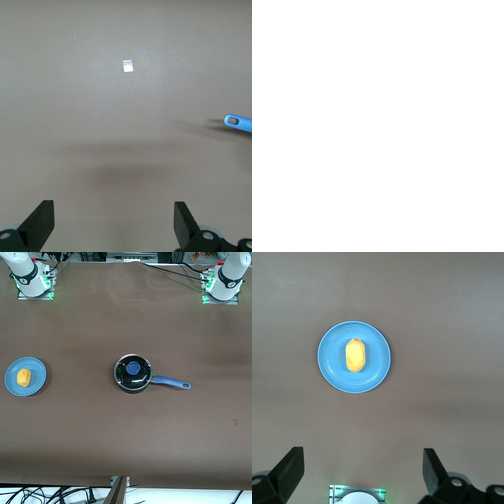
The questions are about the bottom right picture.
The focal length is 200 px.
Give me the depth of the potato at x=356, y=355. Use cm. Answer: Maybe 51.7 centimetres.
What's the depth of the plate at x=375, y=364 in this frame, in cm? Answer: 57.1 centimetres or so.
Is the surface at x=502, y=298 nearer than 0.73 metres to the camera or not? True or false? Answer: true
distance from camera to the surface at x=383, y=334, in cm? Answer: Looks like 55.8 centimetres.
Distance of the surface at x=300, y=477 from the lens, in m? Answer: Depth: 0.146 metres.
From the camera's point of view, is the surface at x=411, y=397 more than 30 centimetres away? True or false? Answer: true
